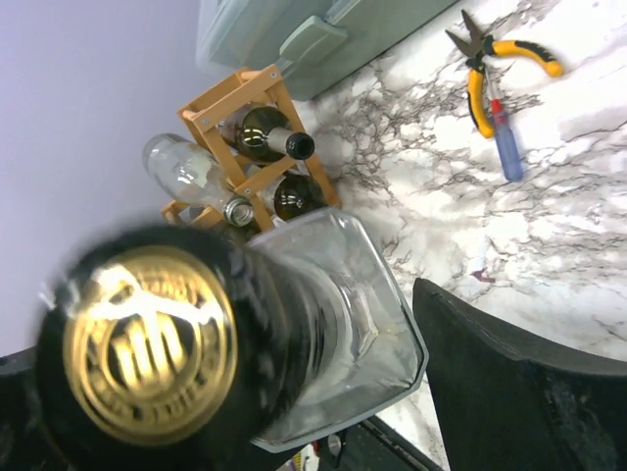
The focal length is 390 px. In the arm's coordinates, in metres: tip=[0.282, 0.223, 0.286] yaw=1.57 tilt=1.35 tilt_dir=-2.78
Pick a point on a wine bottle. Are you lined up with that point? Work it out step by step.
Wine bottle: pixel (295, 195)
Going straight down, the gripper lands at: (614, 312)
Gap right in the image ≈ -0.303 m
Gap up in the image ≈ 0.180 m
Image right, in the arm's axes = (cos(yaw), sin(yaw)) = (cos(1.57), sin(1.57)) = (0.001, 1.000)
Image up, in the arm's axes = (-sin(yaw), cos(yaw)) = (-1.000, 0.001)
Move = gap right × image right + gap up × image up = -0.303 × (0.001, 1.000) + 0.180 × (-1.000, 0.001) = (-0.180, -0.303) m
Goal = tip + move = (0.282, 0.223) + (-0.180, -0.303) = (0.102, -0.080) m
Distance to move = √((-0.180)² + (-0.303)²) = 0.352 m
Lined up (within 0.02 m)? 0.352 ≥ 0.02, so no
